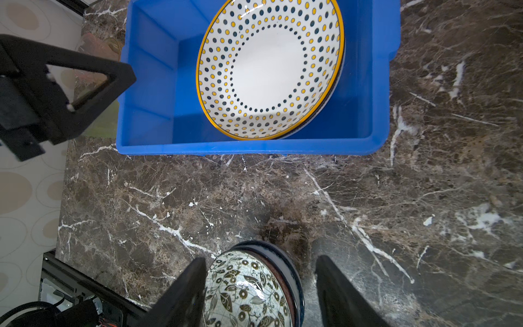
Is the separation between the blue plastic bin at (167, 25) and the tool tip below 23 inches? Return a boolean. true
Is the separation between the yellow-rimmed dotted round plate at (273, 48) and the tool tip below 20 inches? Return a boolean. true
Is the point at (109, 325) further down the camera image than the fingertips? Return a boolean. true
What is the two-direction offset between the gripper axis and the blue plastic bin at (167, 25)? left 6.7 inches, then up 5.8 inches
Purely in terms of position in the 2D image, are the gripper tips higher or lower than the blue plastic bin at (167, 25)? lower
